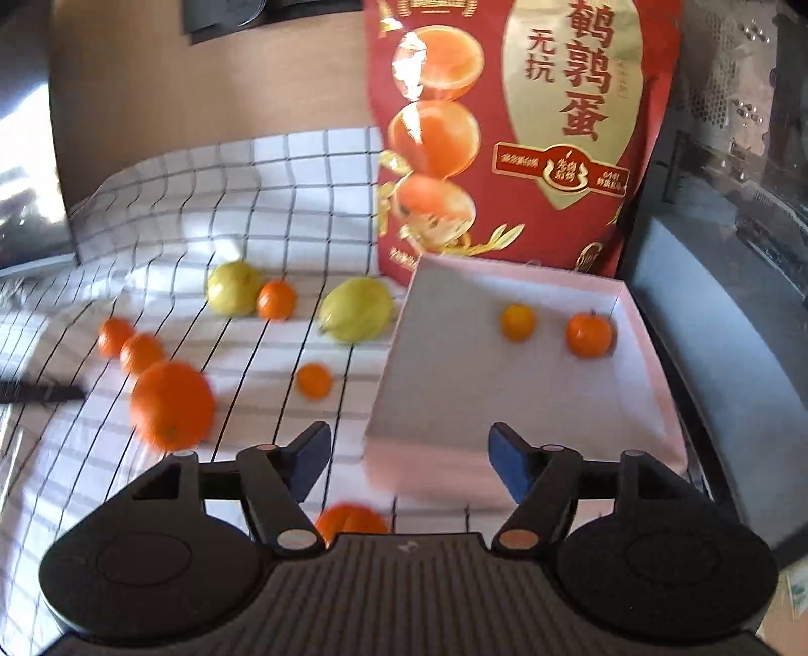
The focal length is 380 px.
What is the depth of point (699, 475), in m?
0.223
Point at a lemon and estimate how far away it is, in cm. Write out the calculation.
Location: (359, 309)
Endpoints: (316, 320), (394, 300)
Span in pixels = sqrt((394 - 316)^2 + (320 - 300)^2) = 81 px
Actual span: about 7.0 cm
Distance from the camera = focal length * actual span / span in pixels = 380 * 7.0 / 81 = 32.8 cm
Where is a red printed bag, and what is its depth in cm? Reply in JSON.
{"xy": [505, 126], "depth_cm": 25.5}
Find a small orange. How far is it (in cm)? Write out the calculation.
Location: (314, 381)
Endpoints: (294, 381), (333, 381)
Span in pixels = 333 - 294 = 39 px
Actual span: about 3.1 cm
Distance from the camera = focal length * actual span / span in pixels = 380 * 3.1 / 39 = 30.2 cm
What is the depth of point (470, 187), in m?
0.296
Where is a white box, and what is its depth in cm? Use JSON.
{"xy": [505, 393], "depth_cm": 29.6}
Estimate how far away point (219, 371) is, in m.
0.318
